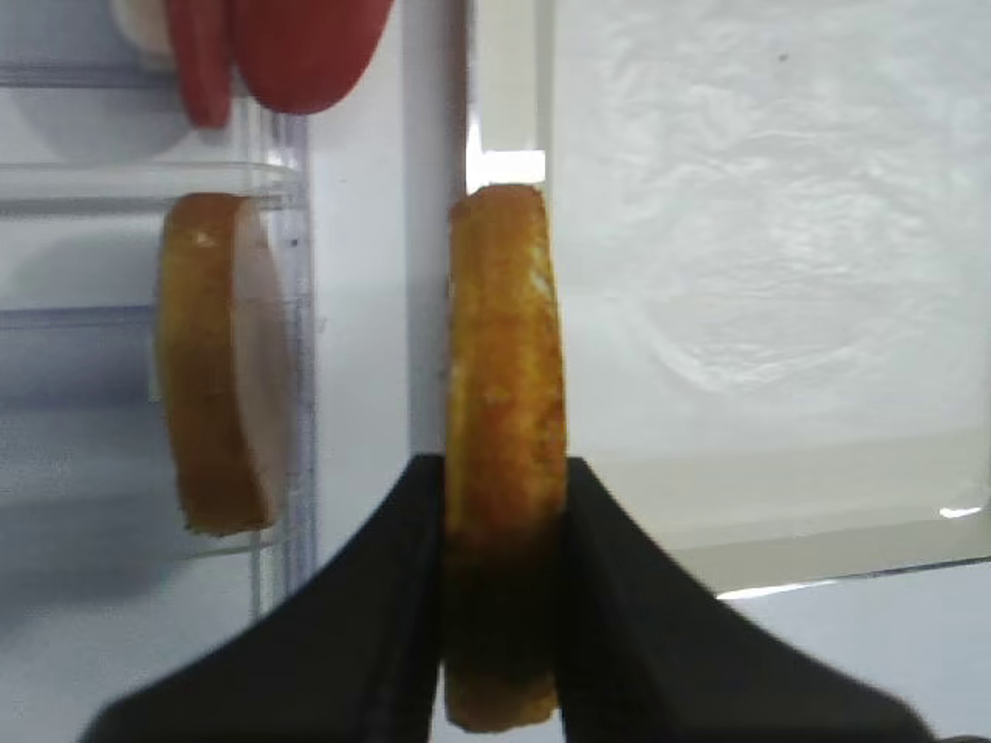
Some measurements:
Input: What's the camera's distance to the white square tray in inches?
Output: 12.0 inches
